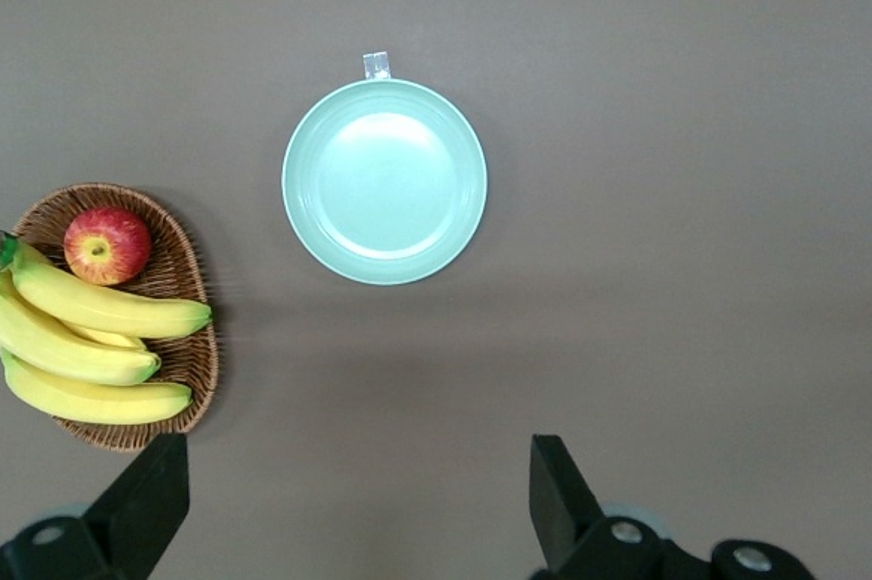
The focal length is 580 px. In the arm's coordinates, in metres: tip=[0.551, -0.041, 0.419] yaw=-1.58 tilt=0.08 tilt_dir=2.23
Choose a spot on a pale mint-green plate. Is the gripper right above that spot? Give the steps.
Pale mint-green plate: at (386, 183)
Spot straight below the gripper: (415, 231)
Gap right in the picture ≈ -0.027 m
Gap up in the picture ≈ 0.049 m
Picture right, in the arm's axes = (cos(yaw), sin(yaw)) = (cos(-1.58), sin(-1.58)) = (-0.009, -1.000)
Picture up, in the arm's axes = (-sin(yaw), cos(yaw)) = (1.000, -0.009)
Move = gap right × picture right + gap up × picture up = -0.027 × (-0.009, -1.000) + 0.049 × (1.000, -0.009) = (0.049, 0.027) m
Goal = tip + move = (0.551, -0.041) + (0.049, 0.027) = (0.600, -0.014) m
Distance to move = √(0.049² + 0.027²) = 0.056 m
Lined up (within 0.02 m)? 0.056 ≥ 0.02, so no
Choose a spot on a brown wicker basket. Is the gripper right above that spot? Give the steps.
Brown wicker basket: at (189, 253)
Spot straight below the gripper: (415, 231)
Gap right in the picture ≈ -0.220 m
Gap up in the picture ≈ -0.014 m
Picture right, in the arm's axes = (cos(yaw), sin(yaw)) = (cos(-1.58), sin(-1.58)) = (-0.009, -1.000)
Picture up, in the arm's axes = (-sin(yaw), cos(yaw)) = (1.000, -0.009)
Move = gap right × picture right + gap up × picture up = -0.220 × (-0.009, -1.000) + (-0.014) × (1.000, -0.009) = (-0.012, 0.220) m
Goal = tip + move = (0.551, -0.041) + (-0.012, 0.220) = (0.539, 0.179) m
Distance to move = √((-0.012)² + 0.220²) = 0.220 m
Lined up (within 0.02 m)? 0.220 ≥ 0.02, so no
